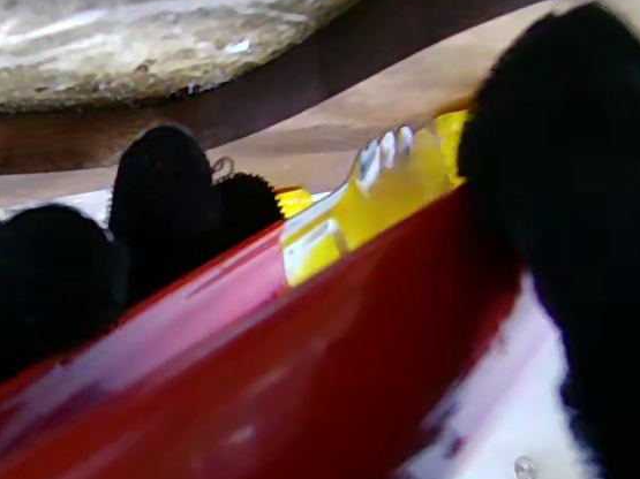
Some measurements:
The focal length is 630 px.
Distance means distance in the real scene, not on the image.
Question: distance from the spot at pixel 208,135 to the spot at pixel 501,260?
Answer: Roughly 9.1 centimeters in a straight line.

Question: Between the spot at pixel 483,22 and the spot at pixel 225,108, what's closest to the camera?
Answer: The closer one is the spot at pixel 483,22.

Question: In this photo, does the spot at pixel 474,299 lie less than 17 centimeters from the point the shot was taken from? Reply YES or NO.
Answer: YES.

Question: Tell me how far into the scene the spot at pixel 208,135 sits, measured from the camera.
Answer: Roughly 16.2 centimeters from the viewpoint.

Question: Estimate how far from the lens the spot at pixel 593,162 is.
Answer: It's roughly 8.1 centimeters from the lens.

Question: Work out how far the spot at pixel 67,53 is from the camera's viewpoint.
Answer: I'd estimate 11.4 centimeters.

